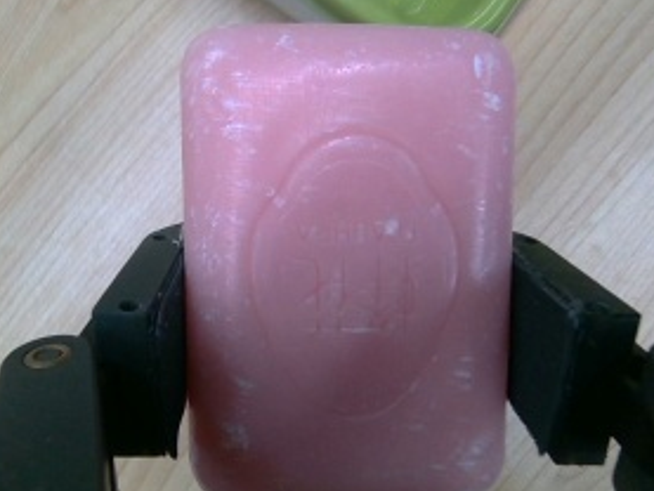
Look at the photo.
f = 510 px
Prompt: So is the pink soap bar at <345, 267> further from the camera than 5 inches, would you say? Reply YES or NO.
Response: NO

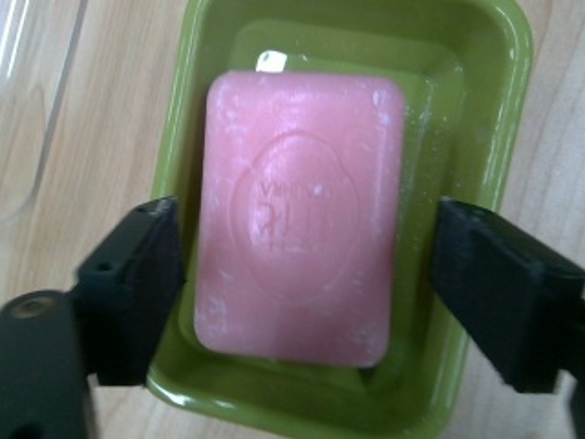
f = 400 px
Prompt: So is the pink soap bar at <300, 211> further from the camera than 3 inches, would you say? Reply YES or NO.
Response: YES

